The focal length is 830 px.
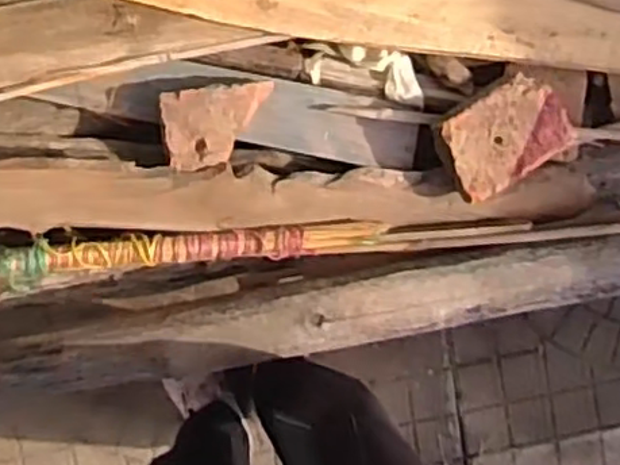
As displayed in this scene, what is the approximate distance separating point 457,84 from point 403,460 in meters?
0.494

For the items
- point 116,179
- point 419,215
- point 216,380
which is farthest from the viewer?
point 216,380

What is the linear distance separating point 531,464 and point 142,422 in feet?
2.158

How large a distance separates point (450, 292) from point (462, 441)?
1.495 feet

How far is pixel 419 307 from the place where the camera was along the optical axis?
107.1cm

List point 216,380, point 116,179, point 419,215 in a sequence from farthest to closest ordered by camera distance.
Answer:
point 216,380
point 419,215
point 116,179

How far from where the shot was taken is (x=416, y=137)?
1.108m

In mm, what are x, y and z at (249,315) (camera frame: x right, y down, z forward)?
(-77, 101, 1036)

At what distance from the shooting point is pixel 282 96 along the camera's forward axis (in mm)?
1089

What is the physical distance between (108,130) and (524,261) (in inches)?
22.29

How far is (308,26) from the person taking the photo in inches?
40.90

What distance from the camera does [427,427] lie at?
142.6 cm

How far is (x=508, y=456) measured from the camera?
57.46 inches

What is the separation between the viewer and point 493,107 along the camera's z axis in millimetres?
1046

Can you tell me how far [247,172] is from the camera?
1.035 meters

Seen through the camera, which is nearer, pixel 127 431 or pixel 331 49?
pixel 331 49

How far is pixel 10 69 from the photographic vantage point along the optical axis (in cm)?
97.7

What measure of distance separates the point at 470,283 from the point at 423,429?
16.83 inches

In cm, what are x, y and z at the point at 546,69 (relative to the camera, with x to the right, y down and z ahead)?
(31.6, -22.1, 113.4)

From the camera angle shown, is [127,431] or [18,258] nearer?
[18,258]

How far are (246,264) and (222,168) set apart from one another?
0.564 ft

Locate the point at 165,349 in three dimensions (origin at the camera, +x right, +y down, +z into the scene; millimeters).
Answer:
(-177, 141, 1017)
